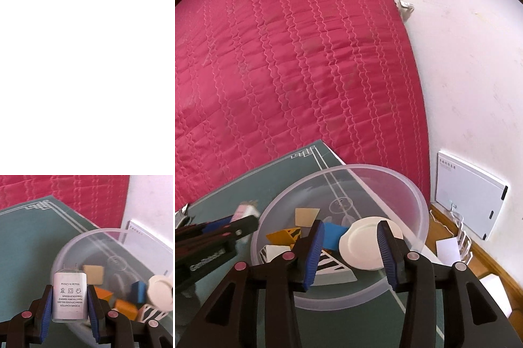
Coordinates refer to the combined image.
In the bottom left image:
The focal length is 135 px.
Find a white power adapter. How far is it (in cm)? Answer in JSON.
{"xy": [70, 296], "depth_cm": 10.7}
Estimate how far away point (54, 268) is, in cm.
18.3
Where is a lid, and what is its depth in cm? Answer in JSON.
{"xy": [161, 294], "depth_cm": 16.5}
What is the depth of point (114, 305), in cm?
16.2
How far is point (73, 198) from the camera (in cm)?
53.8
